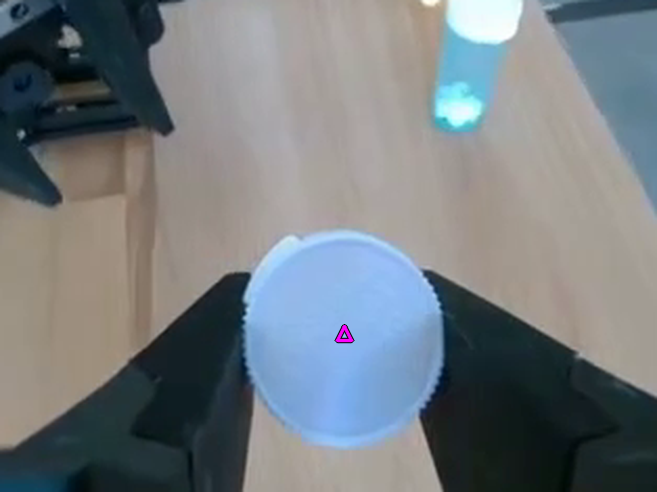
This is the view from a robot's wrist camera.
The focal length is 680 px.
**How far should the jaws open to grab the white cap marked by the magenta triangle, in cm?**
2.6

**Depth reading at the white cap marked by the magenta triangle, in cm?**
8.4

